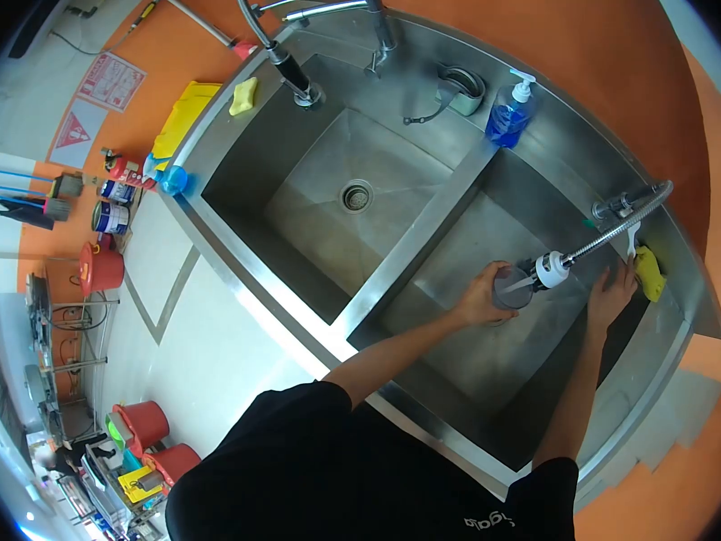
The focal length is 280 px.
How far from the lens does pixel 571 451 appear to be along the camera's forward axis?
10.05 inches

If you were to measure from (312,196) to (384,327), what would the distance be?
1.564 ft

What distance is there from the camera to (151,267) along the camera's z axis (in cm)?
175.7

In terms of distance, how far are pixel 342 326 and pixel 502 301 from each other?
0.990 feet

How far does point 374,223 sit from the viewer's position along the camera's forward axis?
83.7cm

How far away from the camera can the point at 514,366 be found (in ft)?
2.393

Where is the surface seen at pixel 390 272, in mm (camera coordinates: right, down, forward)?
(55, 4, 507)

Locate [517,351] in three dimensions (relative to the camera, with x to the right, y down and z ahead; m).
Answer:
(0.489, 0.252, 0.735)

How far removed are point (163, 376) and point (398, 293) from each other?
214.6 cm

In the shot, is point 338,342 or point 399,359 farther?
point 338,342

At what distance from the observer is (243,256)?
58.1cm

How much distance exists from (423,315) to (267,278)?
0.455 m

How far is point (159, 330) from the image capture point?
1731mm

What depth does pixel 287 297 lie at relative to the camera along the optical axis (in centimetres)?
54.3

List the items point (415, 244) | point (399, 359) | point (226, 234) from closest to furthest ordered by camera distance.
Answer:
point (399, 359)
point (415, 244)
point (226, 234)

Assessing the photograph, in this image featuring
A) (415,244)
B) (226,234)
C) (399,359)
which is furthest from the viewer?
(226,234)

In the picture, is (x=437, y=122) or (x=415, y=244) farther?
(x=437, y=122)

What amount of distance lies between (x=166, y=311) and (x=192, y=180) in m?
1.550

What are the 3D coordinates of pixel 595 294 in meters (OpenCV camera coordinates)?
(0.401, 0.039, 0.344)

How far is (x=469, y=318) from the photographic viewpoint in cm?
42.3

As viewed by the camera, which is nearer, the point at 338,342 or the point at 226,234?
the point at 338,342

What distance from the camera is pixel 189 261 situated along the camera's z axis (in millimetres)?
1649

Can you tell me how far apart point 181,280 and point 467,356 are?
1843mm
